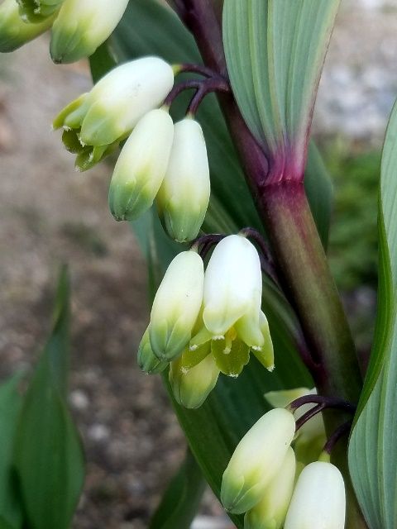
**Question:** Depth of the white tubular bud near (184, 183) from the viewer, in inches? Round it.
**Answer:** Approximately 6in.

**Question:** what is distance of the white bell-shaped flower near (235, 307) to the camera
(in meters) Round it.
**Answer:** Depth: 0.15m.

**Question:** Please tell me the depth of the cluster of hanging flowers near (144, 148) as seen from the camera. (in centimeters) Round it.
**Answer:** I'd say 16cm.

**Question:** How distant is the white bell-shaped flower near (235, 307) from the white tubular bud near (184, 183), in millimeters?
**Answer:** I'd say 19mm.

